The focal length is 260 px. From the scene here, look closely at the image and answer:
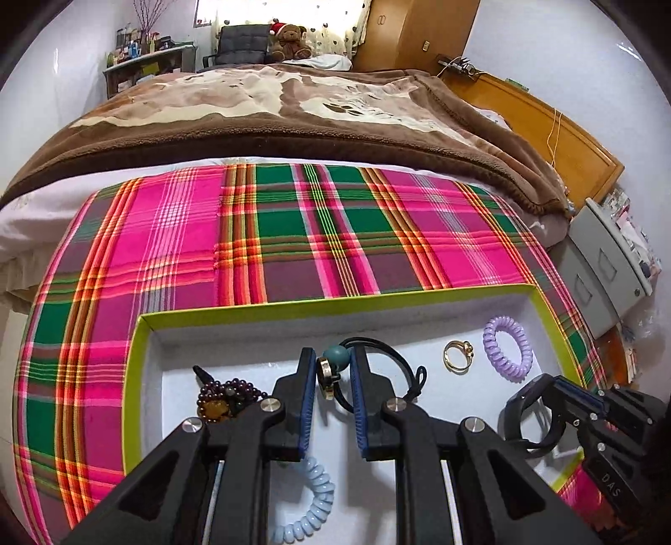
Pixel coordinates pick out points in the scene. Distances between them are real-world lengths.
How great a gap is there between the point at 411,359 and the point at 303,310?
0.07m

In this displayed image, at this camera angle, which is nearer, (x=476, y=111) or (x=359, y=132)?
(x=359, y=132)

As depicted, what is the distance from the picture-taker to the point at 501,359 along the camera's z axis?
151 millimetres

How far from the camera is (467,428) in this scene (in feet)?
0.20

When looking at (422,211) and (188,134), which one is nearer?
(422,211)

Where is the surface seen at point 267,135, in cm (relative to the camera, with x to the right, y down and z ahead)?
(-9.8, -23.3, 33.5)

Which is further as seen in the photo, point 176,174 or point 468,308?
point 176,174

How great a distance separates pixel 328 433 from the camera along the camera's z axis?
0.378 ft

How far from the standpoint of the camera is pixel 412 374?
13.8cm

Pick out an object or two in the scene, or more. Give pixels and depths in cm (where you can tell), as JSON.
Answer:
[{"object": "dark bead bracelet", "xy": [222, 400]}, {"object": "gold ring", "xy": [457, 356]}, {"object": "grey nightstand", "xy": [608, 268]}, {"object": "purple coil hair tie", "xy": [505, 348]}, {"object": "plaid cloth", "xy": [294, 235], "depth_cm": 19.5}, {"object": "teal bead", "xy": [336, 359], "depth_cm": 12.4}]

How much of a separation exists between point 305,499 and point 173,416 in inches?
3.09

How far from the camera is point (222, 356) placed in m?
0.13

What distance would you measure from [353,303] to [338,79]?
4.864 feet

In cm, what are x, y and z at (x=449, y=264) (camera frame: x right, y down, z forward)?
(10.3, -2.1, 20.9)

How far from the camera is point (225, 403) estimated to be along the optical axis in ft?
0.31

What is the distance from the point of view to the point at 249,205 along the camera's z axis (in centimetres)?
20.6

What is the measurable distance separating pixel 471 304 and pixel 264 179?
8.35 inches

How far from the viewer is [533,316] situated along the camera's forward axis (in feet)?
0.57
